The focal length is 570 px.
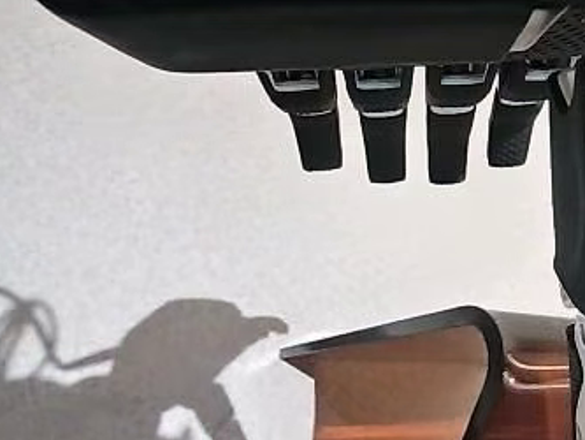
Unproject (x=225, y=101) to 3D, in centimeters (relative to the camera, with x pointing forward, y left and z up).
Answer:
(67.0, 7.3, 13.5)

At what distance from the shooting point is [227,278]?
0.581 metres

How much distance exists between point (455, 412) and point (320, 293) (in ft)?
0.646

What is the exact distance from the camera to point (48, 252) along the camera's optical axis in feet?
1.786

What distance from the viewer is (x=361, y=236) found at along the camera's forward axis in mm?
649

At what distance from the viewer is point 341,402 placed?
22.02 inches

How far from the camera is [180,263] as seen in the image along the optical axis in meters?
0.574

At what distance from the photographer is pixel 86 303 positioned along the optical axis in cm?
53.5

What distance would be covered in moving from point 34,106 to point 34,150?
0.048m

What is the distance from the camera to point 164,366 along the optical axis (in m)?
0.530

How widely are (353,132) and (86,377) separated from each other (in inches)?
15.48

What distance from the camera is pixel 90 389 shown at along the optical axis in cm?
50.7

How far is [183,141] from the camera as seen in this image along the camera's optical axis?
2.070 feet

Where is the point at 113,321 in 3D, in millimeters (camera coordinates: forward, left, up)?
(535, 152, -88)

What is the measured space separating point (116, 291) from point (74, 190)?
0.104 m

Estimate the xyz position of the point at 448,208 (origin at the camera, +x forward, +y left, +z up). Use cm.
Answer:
(70.8, -20.1, 1.5)

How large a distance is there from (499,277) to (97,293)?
0.453 m

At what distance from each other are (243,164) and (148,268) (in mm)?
153
